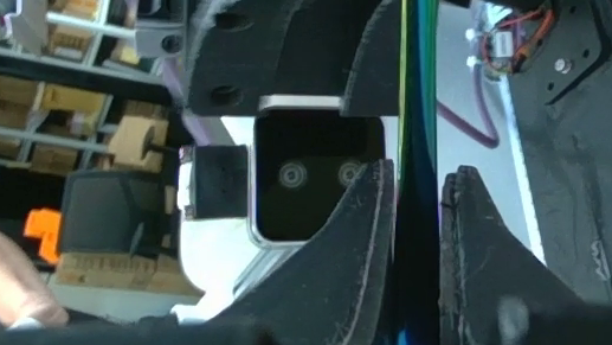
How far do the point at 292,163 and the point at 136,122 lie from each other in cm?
412.5

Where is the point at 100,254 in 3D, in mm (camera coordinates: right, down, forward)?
(-971, 380, 3925)

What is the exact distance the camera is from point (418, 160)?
11.7cm

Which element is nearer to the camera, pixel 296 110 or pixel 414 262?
pixel 414 262

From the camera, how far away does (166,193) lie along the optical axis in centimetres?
408.2

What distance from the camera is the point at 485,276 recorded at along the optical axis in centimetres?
8.7

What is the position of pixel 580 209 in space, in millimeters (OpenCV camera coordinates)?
(180, 24, 486)

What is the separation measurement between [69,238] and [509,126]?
3.60 meters

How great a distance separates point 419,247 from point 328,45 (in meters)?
0.10

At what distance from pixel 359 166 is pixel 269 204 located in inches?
1.18

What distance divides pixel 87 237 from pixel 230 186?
3.82 metres

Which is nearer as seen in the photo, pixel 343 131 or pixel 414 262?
pixel 414 262

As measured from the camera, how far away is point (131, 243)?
3.93 m

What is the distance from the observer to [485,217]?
11.0cm

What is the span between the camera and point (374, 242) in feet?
0.33

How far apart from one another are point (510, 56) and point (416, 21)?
494 millimetres

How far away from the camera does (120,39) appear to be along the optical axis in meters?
4.63

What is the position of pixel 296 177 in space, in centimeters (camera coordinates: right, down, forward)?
(-0.2, 0.1, 23.7)

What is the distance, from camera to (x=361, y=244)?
101mm

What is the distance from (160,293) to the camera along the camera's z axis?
13.108ft
